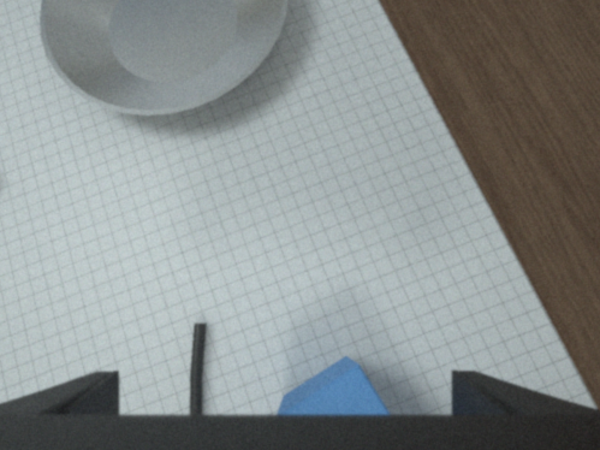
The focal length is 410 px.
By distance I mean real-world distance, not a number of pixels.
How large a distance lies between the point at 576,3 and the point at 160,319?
4.552 feet

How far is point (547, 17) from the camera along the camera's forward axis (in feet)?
3.76

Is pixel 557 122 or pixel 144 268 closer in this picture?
pixel 144 268

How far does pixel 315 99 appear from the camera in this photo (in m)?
0.24

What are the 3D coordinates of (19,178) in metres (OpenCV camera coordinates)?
(-0.165, -0.027, 0.234)

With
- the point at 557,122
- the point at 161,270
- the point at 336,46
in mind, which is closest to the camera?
the point at 161,270

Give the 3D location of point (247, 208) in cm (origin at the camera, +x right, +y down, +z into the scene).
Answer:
(-3.0, -0.9, 22.7)

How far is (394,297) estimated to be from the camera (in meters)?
0.21

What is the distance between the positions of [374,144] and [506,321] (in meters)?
0.11

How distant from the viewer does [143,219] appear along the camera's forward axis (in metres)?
0.23

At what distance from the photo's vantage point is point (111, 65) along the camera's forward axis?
24.3cm

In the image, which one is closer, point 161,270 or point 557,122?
point 161,270

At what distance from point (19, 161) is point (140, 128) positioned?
7.5 centimetres

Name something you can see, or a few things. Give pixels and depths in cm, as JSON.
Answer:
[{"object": "plate", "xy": [161, 23], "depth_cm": 25.3}]

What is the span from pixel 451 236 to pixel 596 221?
0.99m

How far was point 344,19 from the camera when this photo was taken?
0.839 ft

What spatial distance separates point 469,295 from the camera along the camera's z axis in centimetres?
21.4

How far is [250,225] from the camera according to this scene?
225mm
